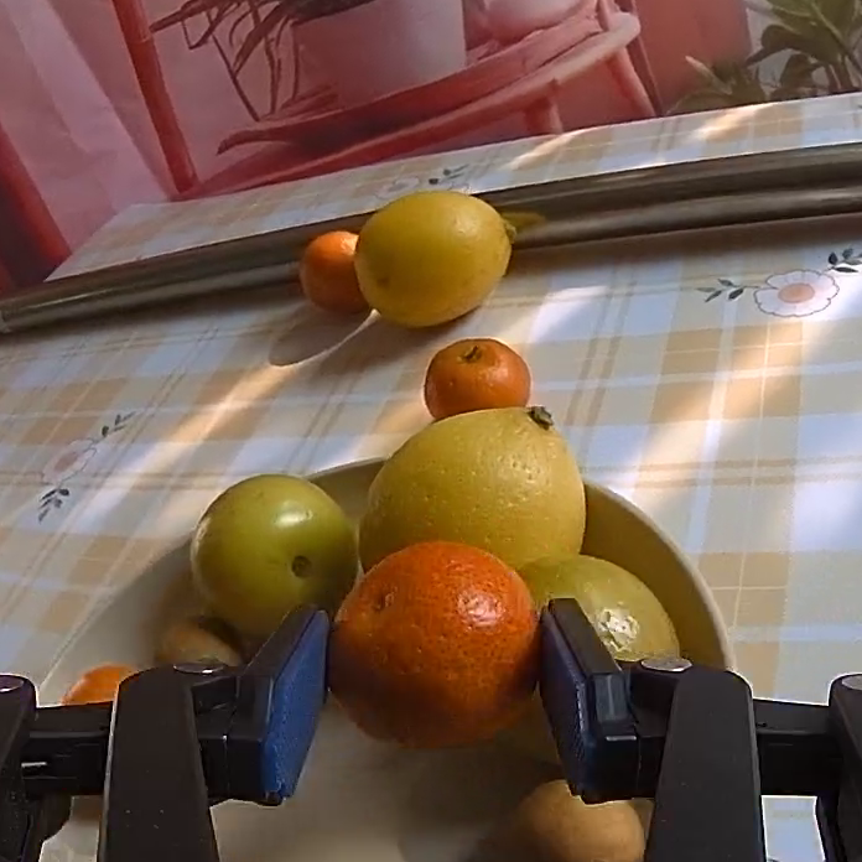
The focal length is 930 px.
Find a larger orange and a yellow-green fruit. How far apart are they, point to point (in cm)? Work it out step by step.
Larger orange: at (437, 628), depth ~ 12.7 cm
Yellow-green fruit: at (492, 478), depth ~ 21.5 cm
Offset across the image ~ 1.9 cm
Depth offset = 21.5 - 12.7 = 8.8 cm
Distance = sqrt(offset across the image**2 + depth offset**2) = sqrt(1.9**2 + 8.8**2) = 9.0 cm
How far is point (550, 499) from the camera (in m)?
0.215
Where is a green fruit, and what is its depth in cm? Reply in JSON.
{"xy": [273, 550], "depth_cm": 23.9}
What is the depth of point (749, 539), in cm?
24.1
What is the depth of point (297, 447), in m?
0.349
